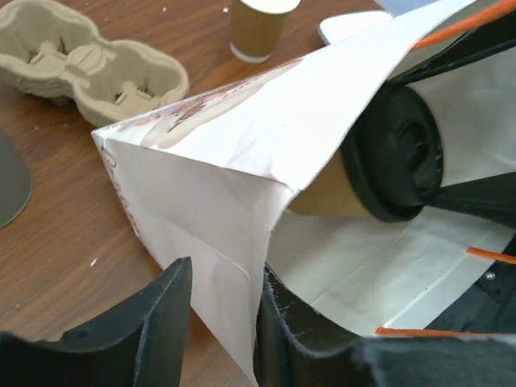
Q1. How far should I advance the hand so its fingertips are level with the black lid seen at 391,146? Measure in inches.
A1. Around 2.3 in

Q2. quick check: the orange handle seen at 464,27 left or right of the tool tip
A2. Right

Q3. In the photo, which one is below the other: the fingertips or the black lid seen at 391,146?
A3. The fingertips

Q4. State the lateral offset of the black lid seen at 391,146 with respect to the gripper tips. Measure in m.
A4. Right: 0.085 m

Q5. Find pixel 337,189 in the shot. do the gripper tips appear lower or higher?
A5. Lower

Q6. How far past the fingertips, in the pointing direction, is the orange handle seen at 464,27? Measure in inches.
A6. Around 2.2 in

